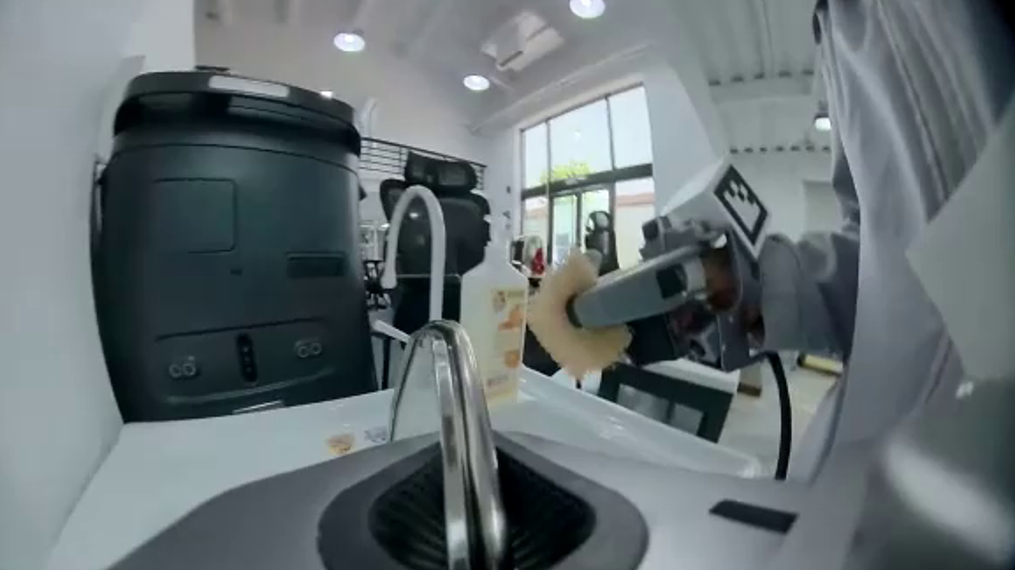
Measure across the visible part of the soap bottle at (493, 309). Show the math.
Real size ≈ 27.6 cm
Edges: (489, 405), (497, 233)
Apparent size = √((497 - 489)² + (405 - 233)²) = 172 px
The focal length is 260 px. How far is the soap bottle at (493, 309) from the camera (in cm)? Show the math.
Distance from the camera = focal length × real size / apparent size = 260 × 27.6 / 172 = 41.7 cm
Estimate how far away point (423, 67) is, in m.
4.973
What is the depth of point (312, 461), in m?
0.271
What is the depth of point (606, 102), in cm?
427.9
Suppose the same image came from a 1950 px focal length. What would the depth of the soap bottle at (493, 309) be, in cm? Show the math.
Distance from the camera = focal length × real size / apparent size = 1950 × 27.6 / 172 = 312.9 cm
